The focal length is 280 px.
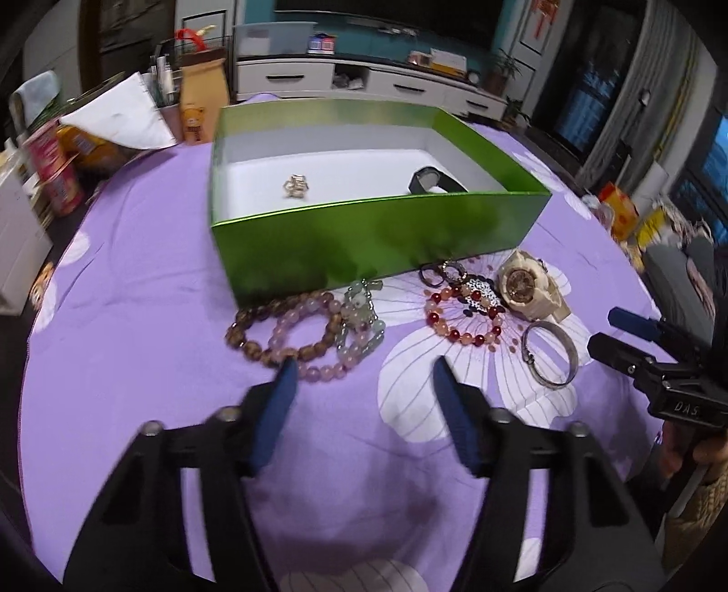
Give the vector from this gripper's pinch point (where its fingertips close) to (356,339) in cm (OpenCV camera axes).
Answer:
(-0.4, -0.5, 3.6)

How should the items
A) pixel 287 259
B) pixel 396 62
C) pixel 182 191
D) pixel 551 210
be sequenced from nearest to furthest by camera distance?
pixel 287 259 < pixel 182 191 < pixel 551 210 < pixel 396 62

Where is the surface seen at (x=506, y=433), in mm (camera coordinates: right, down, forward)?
(41, 41, 65)

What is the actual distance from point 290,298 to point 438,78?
81.15 inches

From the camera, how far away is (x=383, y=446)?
13.6 cm

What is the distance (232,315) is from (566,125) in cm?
325.6

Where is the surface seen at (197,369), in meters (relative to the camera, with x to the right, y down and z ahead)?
(-0.099, 0.048, 0.141)

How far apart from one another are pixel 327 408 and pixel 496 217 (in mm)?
184

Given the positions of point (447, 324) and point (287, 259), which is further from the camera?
point (447, 324)

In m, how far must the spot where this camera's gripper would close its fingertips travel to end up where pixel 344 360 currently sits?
0.029

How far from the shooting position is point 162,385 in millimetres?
129

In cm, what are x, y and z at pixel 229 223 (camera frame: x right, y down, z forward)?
(-6.2, -3.0, 11.6)

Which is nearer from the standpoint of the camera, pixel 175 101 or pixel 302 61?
pixel 175 101

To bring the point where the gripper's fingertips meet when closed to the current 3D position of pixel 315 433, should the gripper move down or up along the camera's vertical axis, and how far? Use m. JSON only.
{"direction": "down", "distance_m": 0.043}

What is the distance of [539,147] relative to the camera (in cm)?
213.0

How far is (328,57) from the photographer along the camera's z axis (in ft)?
4.170

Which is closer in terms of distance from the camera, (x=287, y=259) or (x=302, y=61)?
(x=287, y=259)

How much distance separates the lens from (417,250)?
0.635ft

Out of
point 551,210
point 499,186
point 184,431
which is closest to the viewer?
point 184,431

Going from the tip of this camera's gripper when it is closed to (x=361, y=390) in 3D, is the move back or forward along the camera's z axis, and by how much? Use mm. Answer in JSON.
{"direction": "forward", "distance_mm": 23}

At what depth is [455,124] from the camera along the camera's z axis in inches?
11.50

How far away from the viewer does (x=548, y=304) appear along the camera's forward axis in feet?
0.611

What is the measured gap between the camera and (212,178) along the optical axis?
0.135m

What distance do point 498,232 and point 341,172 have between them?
17.3 centimetres

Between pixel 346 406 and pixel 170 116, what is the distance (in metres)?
0.409

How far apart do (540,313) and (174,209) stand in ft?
1.120

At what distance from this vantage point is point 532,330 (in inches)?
7.93
